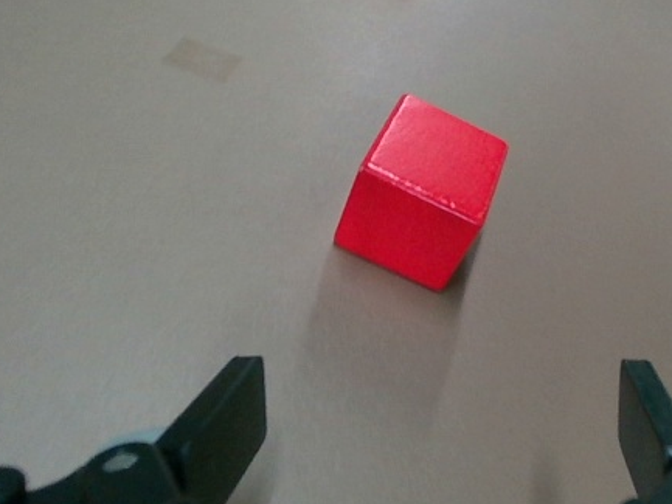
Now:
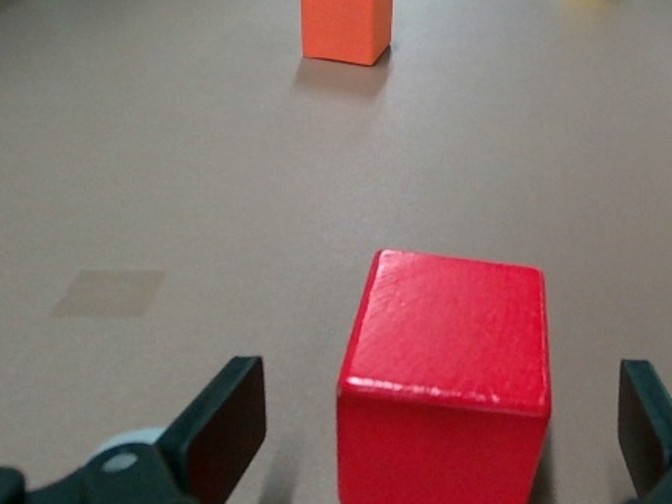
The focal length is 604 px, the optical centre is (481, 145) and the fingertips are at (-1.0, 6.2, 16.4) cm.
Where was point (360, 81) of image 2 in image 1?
out of view
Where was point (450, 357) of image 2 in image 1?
[433, 173]
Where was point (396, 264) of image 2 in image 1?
[415, 106]
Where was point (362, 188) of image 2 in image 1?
[396, 44]
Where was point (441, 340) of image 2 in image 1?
[430, 162]
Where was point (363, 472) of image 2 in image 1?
[358, 224]
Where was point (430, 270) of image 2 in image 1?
[435, 118]
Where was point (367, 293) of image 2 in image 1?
[390, 118]
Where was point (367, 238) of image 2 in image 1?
[391, 84]
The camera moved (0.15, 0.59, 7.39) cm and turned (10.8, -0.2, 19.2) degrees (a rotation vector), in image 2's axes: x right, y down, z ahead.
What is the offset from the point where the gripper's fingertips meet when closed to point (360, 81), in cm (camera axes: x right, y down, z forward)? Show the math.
Match in image 1: out of view, so can't triangulate
Estimated depth ≈ 38.3 cm
Right of the camera = (x - centre x) · depth / focal length = (360 - 481) · 38.3 / 604 = -7.7 cm
Down from the camera = (y - centre y) · depth / focal length = (81 - 145) · 38.3 / 604 = -4.1 cm
Offset = (right, down, depth) - fingertips = (-7.7, -4.1, 38.3) - (-1.0, 6.2, 16.4) = (-6.7, -10.3, 21.9) cm
Between the fingers? no
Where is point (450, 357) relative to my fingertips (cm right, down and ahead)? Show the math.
Match in image 1: (433, 173)
Lens distortion: small
Corrected for the turn = (433, 173) rotated by (-10.8, 0.2, -19.2) degrees = (465, 302)
Parallax in y = 302 - 357 = -55 px
Pixels from centre = 302 - 145 = 157 px
Depth = (focal length · move down - pixels from centre · move ahead) / parallax = (604 · 0.59 - 157 · 7.39) / (-55) = (356.36 - 1160.23) / (-55) = -803.87 / (-55) = 14.6 cm
Right of the camera = (x - centre x) · depth / focal length = (450 - 481) · 14.6 / 604 = -0.7 cm
Down from the camera = (y - centre y) · depth / focal length = (357 - 145) · 14.6 / 604 = 5.1 cm
Offset = (right, down, depth) - fingertips = (-0.7, 5.1, 14.6) - (-1.0, 6.2, 16.4) = (0.3, -1.1, -1.8) cm
Between the fingers? maybe
